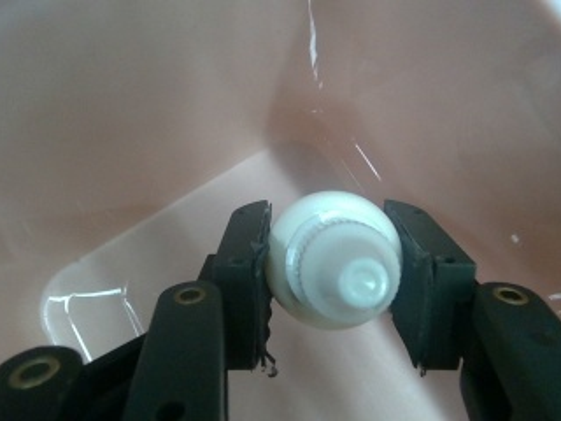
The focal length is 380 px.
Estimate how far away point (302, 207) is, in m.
0.086
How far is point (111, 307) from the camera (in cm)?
16.3
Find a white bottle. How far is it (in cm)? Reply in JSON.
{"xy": [333, 260], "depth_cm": 7.5}
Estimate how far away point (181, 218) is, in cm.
16.9
